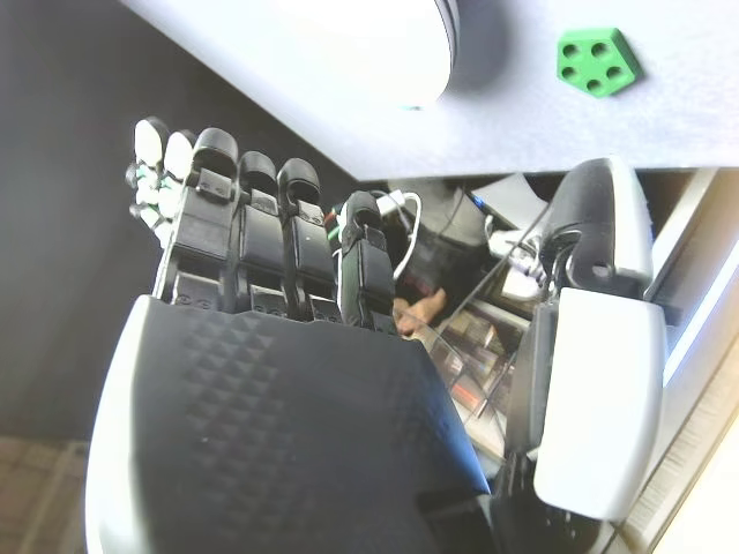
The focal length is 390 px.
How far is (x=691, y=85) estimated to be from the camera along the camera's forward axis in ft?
0.735

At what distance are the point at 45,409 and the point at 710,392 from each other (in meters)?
1.236

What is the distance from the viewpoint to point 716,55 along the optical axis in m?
0.199

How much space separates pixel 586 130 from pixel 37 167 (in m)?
0.892

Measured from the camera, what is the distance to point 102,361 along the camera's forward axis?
3.018 ft

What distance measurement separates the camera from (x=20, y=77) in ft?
2.026

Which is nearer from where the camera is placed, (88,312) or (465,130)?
(465,130)

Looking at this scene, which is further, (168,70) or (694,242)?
(168,70)

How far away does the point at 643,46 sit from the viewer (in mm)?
218

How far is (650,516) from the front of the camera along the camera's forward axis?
0.384 metres

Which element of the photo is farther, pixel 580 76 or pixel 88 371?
pixel 88 371

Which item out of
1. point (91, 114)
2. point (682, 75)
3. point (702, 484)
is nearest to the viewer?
point (682, 75)

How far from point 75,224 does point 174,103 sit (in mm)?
322

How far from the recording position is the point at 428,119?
434 mm

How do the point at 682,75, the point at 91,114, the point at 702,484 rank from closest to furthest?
the point at 682,75, the point at 702,484, the point at 91,114

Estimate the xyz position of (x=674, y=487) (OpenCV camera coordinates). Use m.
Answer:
(0.296, 0.185, 0.377)

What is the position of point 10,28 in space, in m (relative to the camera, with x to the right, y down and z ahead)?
(-0.597, -0.446, 0.583)

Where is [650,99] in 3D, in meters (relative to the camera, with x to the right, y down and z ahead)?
(0.179, -0.137, 0.249)

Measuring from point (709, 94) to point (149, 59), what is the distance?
0.894 m

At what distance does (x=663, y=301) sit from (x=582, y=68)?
12.80 inches

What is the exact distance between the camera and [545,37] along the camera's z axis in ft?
0.824

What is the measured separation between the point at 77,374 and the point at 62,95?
0.607m

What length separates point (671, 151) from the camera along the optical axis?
279mm
